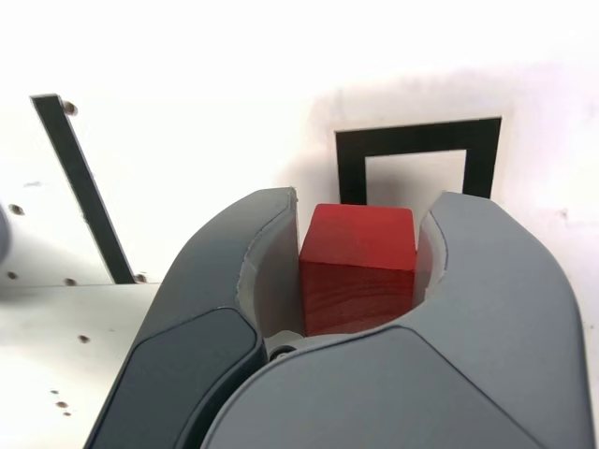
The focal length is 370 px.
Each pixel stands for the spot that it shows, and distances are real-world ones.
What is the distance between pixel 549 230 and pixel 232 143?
0.219m

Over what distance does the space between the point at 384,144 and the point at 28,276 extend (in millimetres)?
306

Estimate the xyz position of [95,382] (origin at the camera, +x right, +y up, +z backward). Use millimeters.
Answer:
(-203, -159, -366)

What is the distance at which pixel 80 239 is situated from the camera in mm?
282

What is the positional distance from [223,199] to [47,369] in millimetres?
281

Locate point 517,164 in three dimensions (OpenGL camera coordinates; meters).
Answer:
(0.136, 0.038, -0.224)

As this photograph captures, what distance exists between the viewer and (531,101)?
0.207m

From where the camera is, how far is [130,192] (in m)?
0.258

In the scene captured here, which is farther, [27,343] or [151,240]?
[27,343]

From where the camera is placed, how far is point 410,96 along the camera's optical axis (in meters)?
0.211

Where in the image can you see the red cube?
[358, 266]

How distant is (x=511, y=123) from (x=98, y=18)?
24.6 centimetres

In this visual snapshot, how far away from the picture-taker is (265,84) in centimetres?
21.5

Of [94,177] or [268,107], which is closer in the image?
[268,107]

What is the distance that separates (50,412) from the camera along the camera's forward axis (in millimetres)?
400

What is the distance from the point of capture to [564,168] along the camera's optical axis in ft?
0.731

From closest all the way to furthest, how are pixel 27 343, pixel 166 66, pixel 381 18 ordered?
1. pixel 381 18
2. pixel 166 66
3. pixel 27 343

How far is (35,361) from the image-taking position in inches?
14.15
